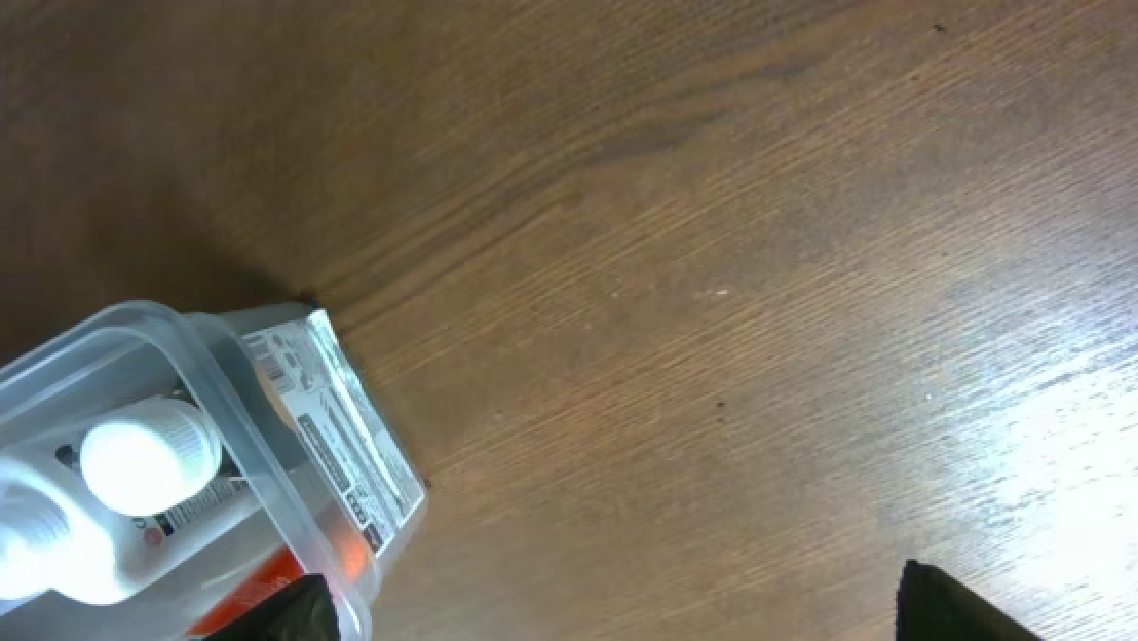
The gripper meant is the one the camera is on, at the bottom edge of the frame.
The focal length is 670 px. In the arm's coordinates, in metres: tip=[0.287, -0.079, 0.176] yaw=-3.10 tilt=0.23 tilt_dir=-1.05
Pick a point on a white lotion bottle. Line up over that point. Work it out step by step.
White lotion bottle: pixel (46, 541)
Where the gripper would land: (642, 353)
Error right in the image ≈ -0.170 m
Error up in the image ≈ -0.038 m
Image right, in the arm's axes = (cos(yaw), sin(yaw)) = (cos(-3.10), sin(-3.10)) = (-0.999, -0.042)
Image up, in the arm's axes = (-sin(yaw), cos(yaw)) = (0.042, -0.999)
Move = error right * image right + error up * image up = -0.170 * (-0.999, -0.042) + (-0.038) * (0.042, -0.999) = (0.168, 0.045) m
Target = tip + move = (0.287, -0.079) + (0.168, 0.045) = (0.455, -0.034) m
Length of the move = sqrt(0.168^2 + 0.045^2) = 0.174 m
Lined up before the move (within 0.02 m)? 0.174 >= 0.02, so no
